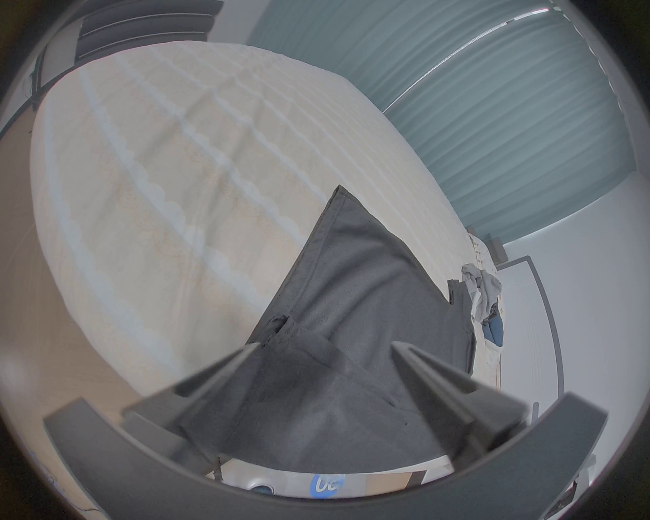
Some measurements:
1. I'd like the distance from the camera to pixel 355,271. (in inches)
7.6 in
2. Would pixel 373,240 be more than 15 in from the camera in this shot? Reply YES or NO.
NO
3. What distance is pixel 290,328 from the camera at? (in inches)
5.2 in
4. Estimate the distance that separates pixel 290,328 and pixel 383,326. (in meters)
0.118 m
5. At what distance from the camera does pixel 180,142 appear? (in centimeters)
12.6 cm
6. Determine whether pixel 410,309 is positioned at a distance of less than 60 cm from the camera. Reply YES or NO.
YES
